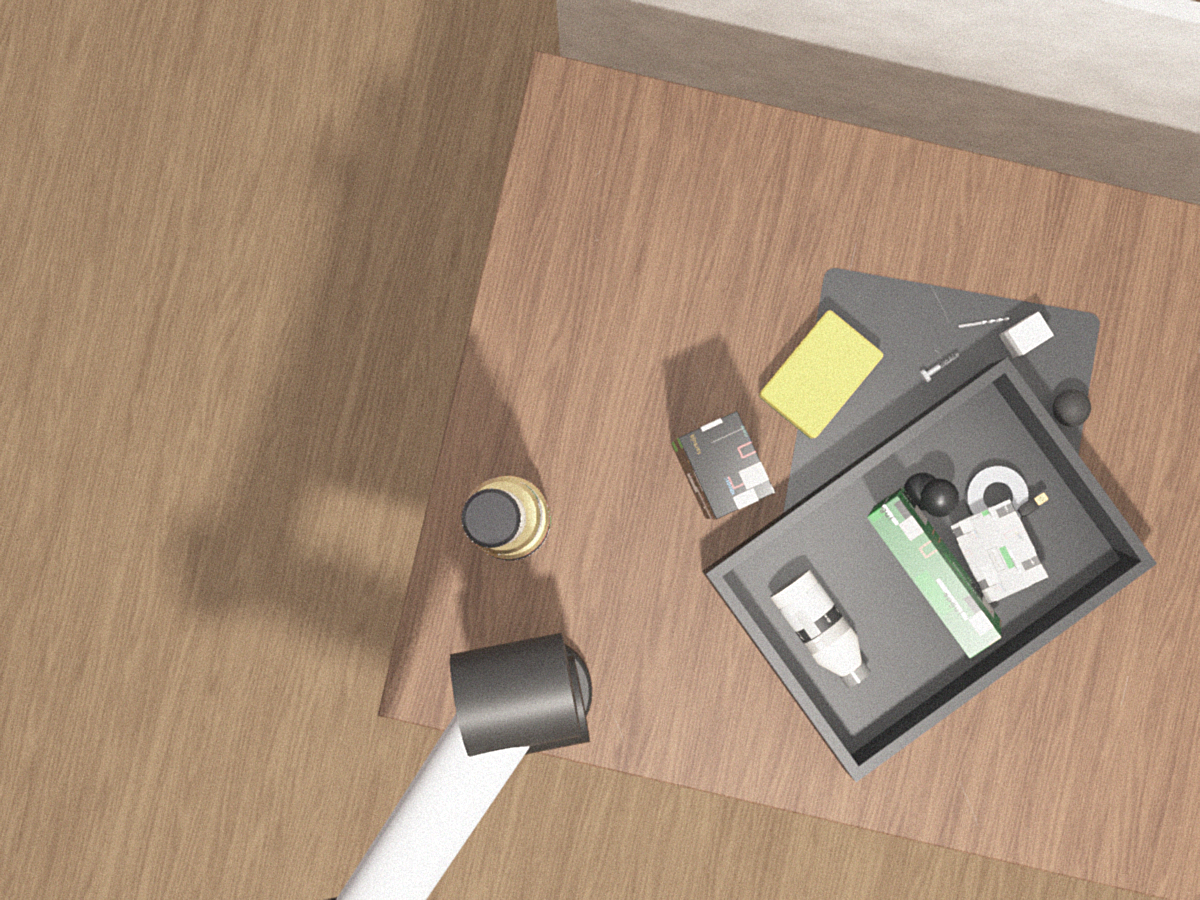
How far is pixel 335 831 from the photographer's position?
2.675m

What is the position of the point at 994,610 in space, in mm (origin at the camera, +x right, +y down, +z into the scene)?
(418, 170, 1857)

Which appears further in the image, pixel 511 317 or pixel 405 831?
pixel 511 317

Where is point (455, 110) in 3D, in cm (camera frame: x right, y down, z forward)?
(-22.4, -52.6, 271.4)

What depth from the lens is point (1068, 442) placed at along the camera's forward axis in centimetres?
179.1

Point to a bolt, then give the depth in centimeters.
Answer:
(937,367), 185.8 centimeters

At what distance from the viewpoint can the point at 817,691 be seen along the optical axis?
72.94 inches

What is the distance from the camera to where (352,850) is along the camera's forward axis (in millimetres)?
2675

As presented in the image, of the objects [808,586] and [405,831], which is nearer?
[405,831]

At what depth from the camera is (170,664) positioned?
2.682 meters

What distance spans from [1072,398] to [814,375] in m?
0.270

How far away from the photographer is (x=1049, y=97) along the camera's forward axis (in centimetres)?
206.5

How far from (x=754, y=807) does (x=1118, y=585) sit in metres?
1.026

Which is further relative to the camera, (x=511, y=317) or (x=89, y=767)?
(x=89, y=767)

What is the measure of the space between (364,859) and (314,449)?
126.5cm

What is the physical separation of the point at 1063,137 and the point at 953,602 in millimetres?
764

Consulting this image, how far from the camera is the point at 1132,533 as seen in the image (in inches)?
70.42

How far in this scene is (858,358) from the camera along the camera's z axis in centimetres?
183.4
